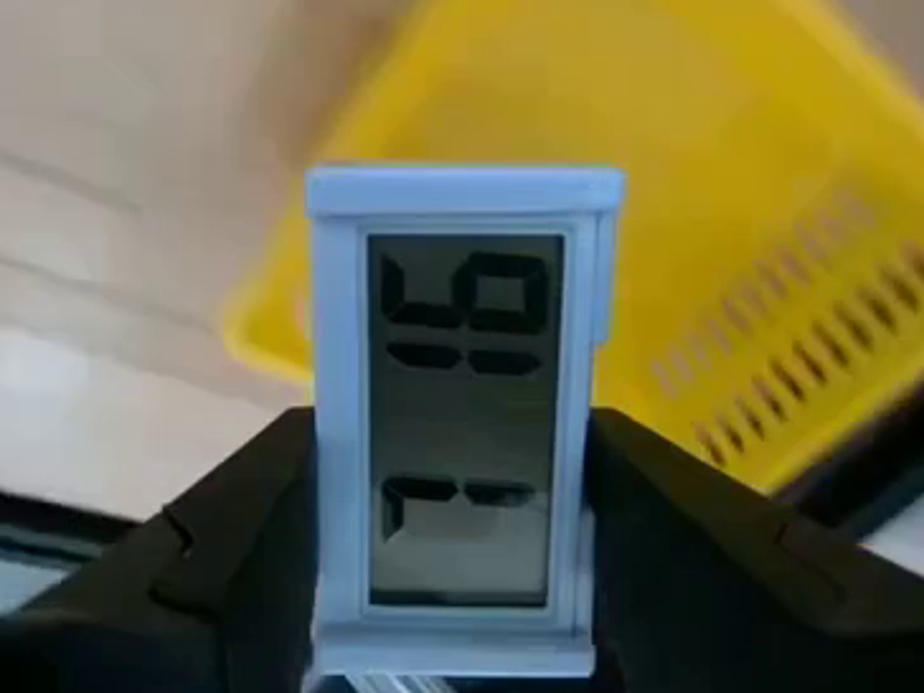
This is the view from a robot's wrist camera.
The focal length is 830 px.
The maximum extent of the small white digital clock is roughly 2.3 inches.
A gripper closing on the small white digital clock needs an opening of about 1.2 inches.
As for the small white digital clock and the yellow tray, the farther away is the yellow tray.
